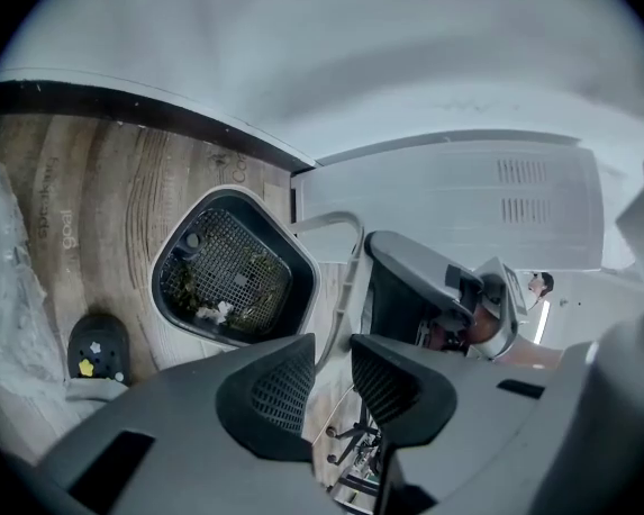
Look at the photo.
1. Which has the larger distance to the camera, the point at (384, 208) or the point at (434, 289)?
the point at (384, 208)
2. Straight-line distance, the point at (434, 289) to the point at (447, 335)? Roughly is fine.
7 centimeters
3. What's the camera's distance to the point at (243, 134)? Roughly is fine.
28 centimeters
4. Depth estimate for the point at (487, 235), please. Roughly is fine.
25 centimeters
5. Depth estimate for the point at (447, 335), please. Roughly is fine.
13 centimeters
